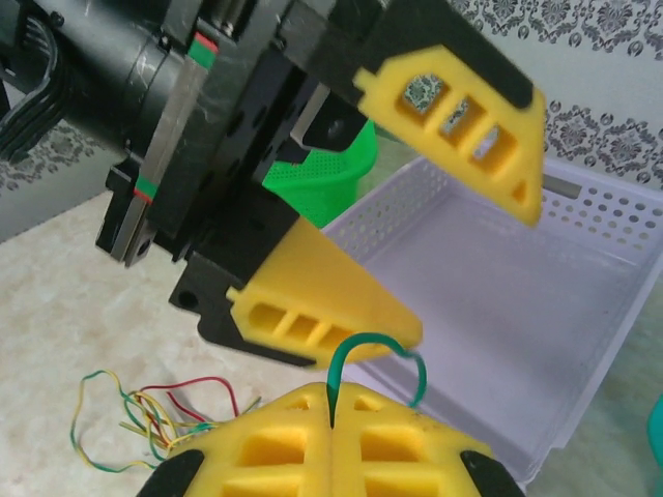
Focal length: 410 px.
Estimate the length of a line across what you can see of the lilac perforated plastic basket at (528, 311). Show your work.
True size ≈ 25.3 cm
Opposite edges: (355, 205), (615, 352)
Apparent size = √((615 - 355)² + (352 - 205)²) = 299 px
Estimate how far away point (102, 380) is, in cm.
39.9
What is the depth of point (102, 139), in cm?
10.5
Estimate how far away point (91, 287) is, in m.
0.494
